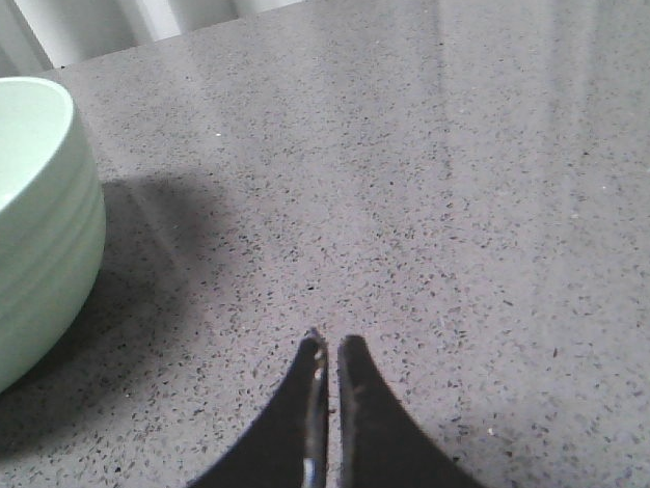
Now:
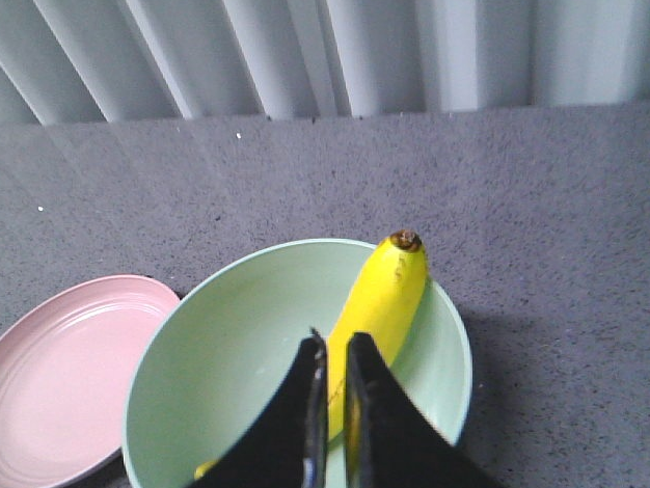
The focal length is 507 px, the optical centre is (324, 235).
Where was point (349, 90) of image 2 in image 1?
[41, 38]
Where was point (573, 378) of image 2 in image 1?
[264, 188]
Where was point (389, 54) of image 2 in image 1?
out of view
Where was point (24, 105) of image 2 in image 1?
out of view
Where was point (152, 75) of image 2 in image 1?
out of view
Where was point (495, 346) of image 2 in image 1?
[191, 191]
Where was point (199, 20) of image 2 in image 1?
out of view
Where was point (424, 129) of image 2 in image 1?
[128, 56]
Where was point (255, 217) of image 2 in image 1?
out of view
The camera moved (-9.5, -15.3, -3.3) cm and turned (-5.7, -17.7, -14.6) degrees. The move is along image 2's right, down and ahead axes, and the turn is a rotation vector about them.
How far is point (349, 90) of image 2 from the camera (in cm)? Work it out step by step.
In image 1: (41, 38)
Lens distortion: small
Corrected for the turn = (41, 38) rotated by (5.7, 17.7, 14.6) degrees = (271, -43)
Shift in y = -43 - 90 = -133 px
Pixels from centre = -43 - 235 = -278 px
Depth = (focal length · move down - pixels from centre · move ahead) / shift = (507 · (-15.3) - (-278) · (-3.3)) / (-133) = (-7757.1 - 917.4) / (-133) = -8674.5 / (-133) = 65.2 cm
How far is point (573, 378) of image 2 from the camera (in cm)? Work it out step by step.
In image 1: (264, 188)
Lens distortion: small
Corrected for the turn = (264, 188) rotated by (5.7, 17.7, 14.6) degrees = (442, 142)
Shift in y = 142 - 378 = -236 px
Pixels from centre = 142 - 235 = -93 px
Depth = (focal length · move down - pixels from centre · move ahead) / shift = (507 · (-15.3) - (-93) · (-3.3)) / (-236) = (-7757.1 - 306.9) / (-236) = -8064 / (-236) = 34.2 cm
